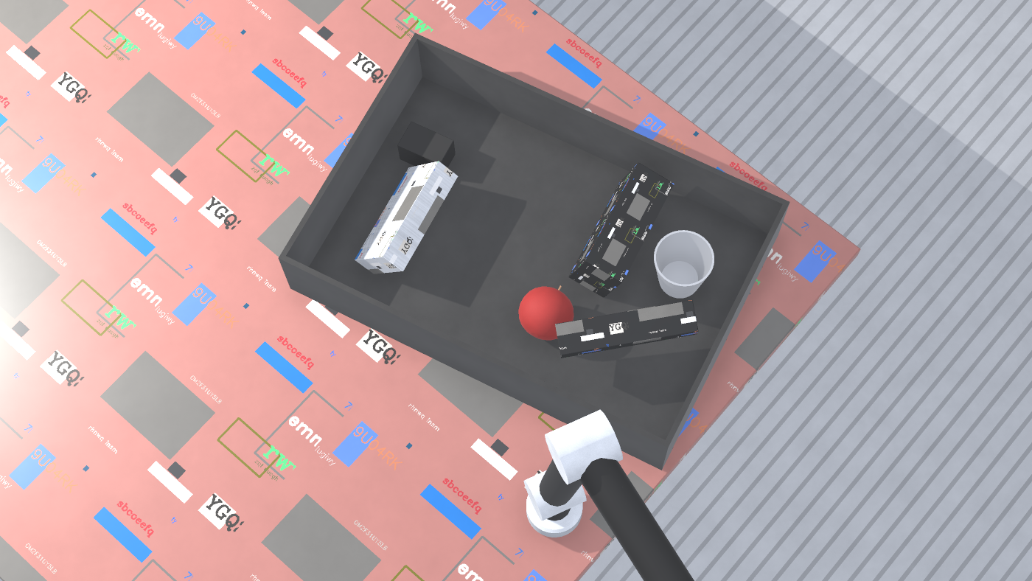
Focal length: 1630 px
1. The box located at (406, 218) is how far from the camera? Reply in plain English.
From the lens, the box located at (406, 218) is about 7.6ft away.
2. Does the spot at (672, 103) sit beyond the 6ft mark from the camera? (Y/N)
Y
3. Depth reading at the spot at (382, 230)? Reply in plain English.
The depth at the spot at (382, 230) is 7.7ft.
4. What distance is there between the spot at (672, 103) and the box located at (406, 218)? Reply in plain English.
The spot at (672, 103) and the box located at (406, 218) are 3.4ft apart.
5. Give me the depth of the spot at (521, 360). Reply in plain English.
The depth at the spot at (521, 360) is 7.7ft.
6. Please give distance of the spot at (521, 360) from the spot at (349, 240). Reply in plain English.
The vector from the spot at (521, 360) to the spot at (349, 240) has a length of 1.0ft.
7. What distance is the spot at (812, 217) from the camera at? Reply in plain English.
Relative to the camera, the spot at (812, 217) sits at a depth of 7.9ft.
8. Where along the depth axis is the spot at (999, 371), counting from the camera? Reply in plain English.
The camera is separated from the spot at (999, 371) by 9.8ft.
